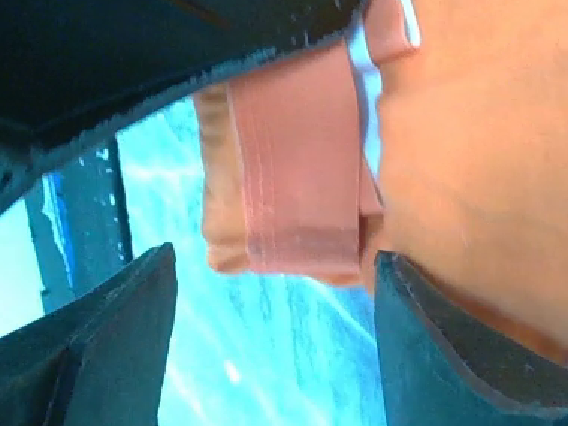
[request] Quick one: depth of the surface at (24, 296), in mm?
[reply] approximately 464 millimetres
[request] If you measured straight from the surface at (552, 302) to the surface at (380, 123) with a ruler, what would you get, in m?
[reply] approximately 0.056 metres
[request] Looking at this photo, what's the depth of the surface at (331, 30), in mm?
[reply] approximately 143 millimetres
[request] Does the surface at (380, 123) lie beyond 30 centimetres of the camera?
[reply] no
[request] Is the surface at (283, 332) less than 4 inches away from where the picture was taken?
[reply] no
